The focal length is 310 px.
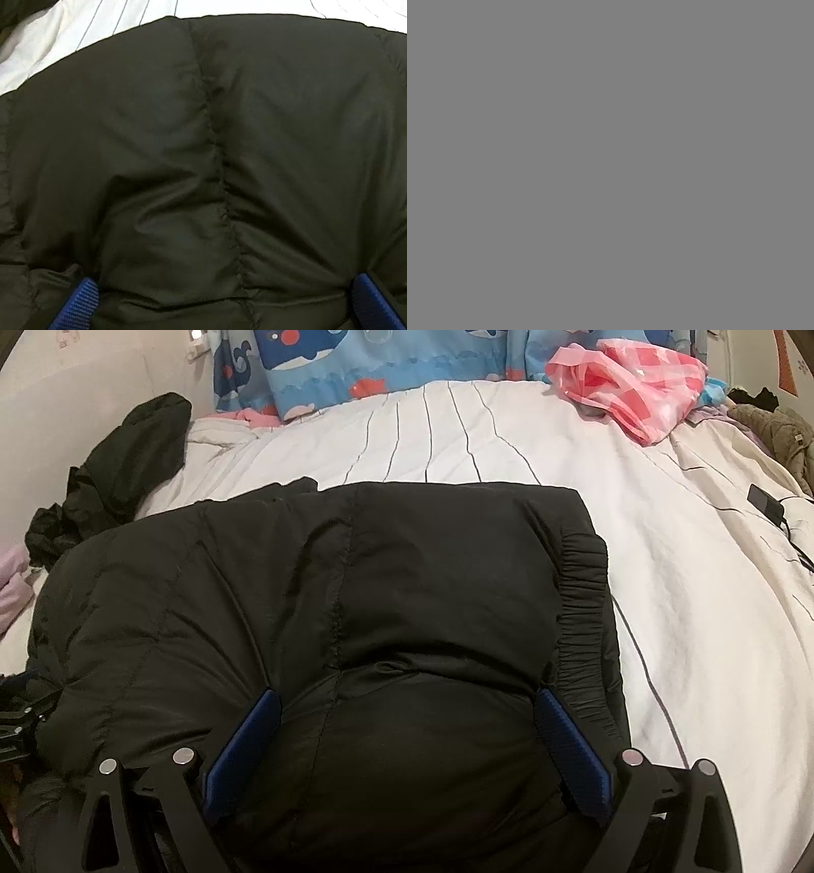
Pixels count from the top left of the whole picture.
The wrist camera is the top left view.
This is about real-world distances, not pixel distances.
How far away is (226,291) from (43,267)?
0.272ft

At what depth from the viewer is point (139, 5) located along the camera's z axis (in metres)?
0.52

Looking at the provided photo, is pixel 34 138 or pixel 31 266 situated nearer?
pixel 31 266

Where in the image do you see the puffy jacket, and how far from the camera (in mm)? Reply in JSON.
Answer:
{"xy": [274, 166], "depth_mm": 136}

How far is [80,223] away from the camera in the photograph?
127 mm

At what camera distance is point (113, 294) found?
112 mm

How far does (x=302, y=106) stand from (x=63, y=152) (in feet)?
0.40

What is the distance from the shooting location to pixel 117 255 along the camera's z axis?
0.391 feet

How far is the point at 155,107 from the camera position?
0.496 feet

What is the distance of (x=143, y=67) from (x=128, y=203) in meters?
0.08

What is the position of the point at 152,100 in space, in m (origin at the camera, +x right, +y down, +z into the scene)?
(-0.025, -0.032, 0.153)

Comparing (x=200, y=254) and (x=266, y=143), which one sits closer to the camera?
(x=200, y=254)

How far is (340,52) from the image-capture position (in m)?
0.17

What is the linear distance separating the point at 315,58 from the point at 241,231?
0.367 ft

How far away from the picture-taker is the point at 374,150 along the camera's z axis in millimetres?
140

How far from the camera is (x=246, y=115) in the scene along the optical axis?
148mm

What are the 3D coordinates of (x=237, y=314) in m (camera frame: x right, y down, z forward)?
(0.012, 0.054, 0.104)

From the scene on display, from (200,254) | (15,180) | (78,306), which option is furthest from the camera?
(15,180)
